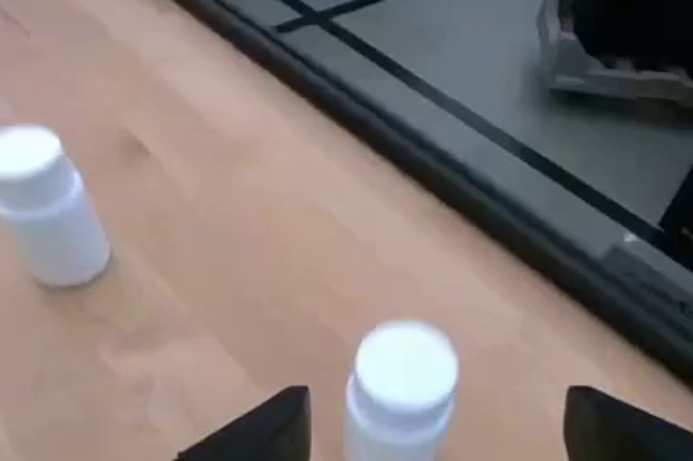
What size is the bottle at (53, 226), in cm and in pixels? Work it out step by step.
Actual size ≈ 7.9 cm
Edge pixels: (4, 128), (82, 284)
Size in the image = √((82 − 4)² + (284 − 128)²) = 174 px
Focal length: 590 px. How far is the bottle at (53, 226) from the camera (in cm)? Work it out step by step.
Depth = focal length × actual size ÷ size in the image = 590 × 7.9 ÷ 174 = 26.8 cm
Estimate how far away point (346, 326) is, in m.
0.295
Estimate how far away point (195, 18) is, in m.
0.468
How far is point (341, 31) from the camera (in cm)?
211.3
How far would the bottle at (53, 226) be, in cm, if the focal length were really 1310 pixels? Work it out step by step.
Depth = focal length × actual size ÷ size in the image = 1310 × 7.9 ÷ 174 = 59.5 cm
